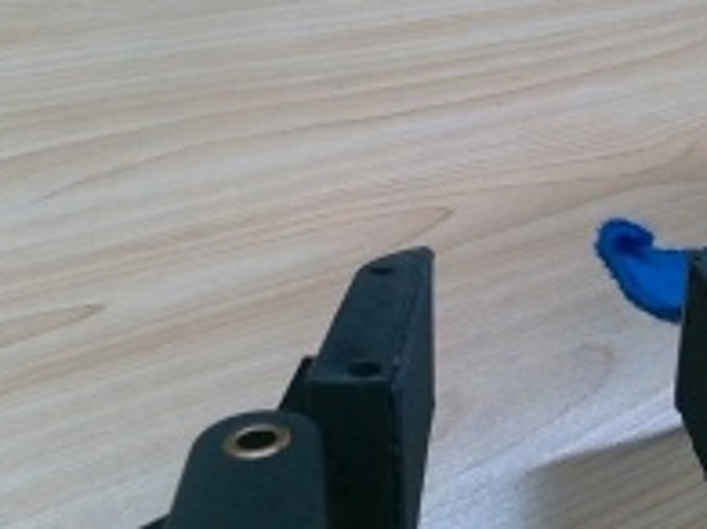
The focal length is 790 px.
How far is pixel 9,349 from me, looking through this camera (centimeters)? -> 20.5 centimeters
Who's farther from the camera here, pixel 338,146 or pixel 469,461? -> Pixel 338,146
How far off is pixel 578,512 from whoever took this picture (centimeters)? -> 16.8 centimeters
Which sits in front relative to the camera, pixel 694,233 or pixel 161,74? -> Pixel 694,233
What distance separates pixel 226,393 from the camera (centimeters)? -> 19.4 centimeters
